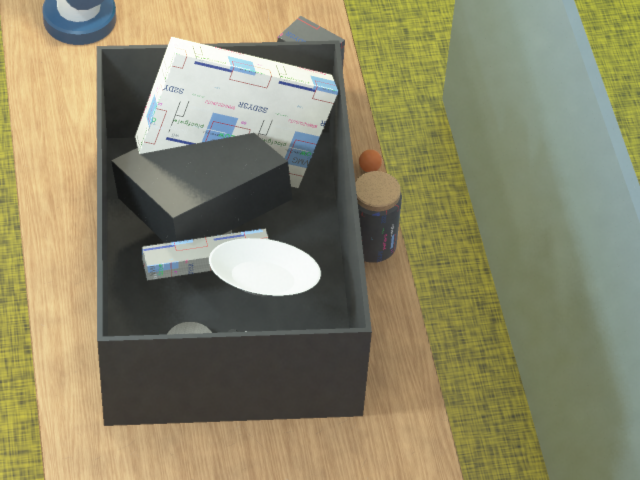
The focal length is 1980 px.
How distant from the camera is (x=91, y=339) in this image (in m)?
3.14

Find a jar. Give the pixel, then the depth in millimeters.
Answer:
[378,214], 3158 millimeters

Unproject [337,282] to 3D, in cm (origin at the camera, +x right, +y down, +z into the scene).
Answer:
(2.9, 6.9, 322.6)

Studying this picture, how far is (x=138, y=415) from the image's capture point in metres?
3.02

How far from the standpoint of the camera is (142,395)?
2.98m

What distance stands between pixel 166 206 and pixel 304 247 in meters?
0.29

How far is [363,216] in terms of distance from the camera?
3.17 m

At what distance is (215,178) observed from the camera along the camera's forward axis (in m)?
3.13

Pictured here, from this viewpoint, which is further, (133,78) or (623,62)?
(623,62)

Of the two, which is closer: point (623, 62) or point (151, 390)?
point (151, 390)

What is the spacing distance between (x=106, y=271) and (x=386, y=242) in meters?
0.46

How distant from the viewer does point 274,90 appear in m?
3.17

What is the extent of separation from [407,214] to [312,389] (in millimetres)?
1208

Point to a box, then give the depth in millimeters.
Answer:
(236, 103), 3174 millimeters

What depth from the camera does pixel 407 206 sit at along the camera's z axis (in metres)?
4.17

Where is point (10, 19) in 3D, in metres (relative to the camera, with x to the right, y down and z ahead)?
(-0.561, -0.399, 3.581)

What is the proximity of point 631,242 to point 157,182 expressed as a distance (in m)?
0.75

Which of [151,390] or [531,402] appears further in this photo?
[531,402]

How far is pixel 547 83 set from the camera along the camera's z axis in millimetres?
3470
